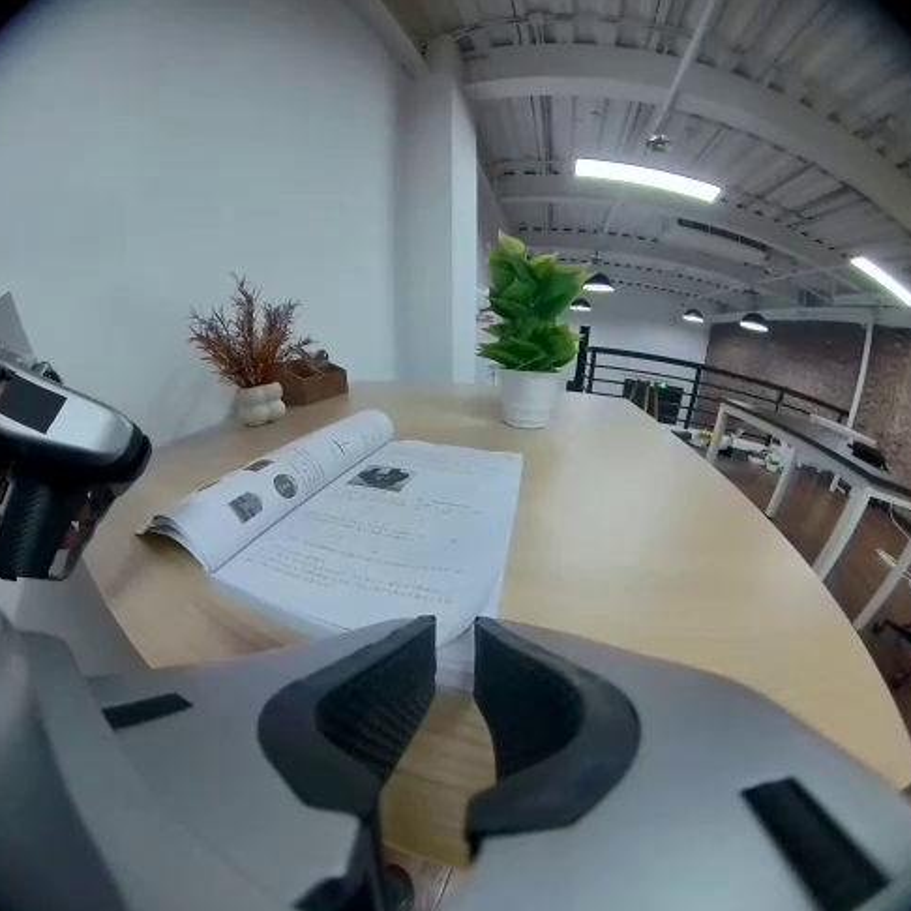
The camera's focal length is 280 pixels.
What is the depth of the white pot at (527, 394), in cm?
46.1
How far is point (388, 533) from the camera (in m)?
0.19
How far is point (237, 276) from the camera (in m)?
0.52
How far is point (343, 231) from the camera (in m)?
0.82
